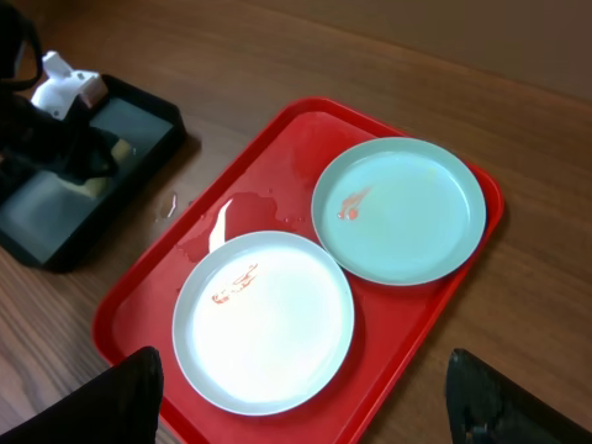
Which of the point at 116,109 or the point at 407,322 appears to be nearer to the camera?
the point at 407,322

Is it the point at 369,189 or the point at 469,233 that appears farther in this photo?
the point at 369,189

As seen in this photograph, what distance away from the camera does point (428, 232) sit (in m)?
0.429

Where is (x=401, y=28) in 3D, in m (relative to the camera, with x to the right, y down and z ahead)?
(0.147, -0.269, 0.551)

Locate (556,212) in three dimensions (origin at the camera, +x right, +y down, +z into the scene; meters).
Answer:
(0.279, -0.010, 0.420)

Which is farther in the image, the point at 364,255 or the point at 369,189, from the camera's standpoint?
the point at 369,189

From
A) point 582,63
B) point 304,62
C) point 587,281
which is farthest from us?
point 304,62

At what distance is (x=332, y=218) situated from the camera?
17.94 inches

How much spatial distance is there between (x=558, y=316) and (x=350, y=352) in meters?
0.199

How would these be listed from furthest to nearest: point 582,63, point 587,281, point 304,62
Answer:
1. point 304,62
2. point 582,63
3. point 587,281

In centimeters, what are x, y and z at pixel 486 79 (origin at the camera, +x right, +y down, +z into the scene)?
(25.2, -18.8, 52.1)

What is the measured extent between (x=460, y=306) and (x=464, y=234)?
2.99 inches

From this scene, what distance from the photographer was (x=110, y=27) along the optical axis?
72.0 centimetres

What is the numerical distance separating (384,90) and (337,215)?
0.204 metres

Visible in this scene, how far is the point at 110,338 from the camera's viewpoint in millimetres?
435

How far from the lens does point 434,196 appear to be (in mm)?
447

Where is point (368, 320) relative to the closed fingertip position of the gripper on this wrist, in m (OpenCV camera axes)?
(0.071, 0.063, 0.304)

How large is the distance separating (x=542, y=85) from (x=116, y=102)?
0.597 metres

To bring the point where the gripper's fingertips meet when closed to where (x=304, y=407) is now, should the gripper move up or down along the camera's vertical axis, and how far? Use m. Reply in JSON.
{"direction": "down", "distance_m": 0.138}

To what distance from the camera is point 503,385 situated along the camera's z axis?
0.072 metres

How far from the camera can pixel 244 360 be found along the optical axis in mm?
396

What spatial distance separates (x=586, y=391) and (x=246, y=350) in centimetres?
30.9

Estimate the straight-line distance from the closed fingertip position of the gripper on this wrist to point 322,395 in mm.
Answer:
307

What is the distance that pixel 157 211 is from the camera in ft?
1.669

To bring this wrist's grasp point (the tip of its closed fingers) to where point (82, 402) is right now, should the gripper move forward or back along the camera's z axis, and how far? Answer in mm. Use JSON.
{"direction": "back", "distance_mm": 29}

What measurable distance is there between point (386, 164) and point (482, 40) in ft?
0.673

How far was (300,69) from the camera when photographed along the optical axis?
58.7 cm
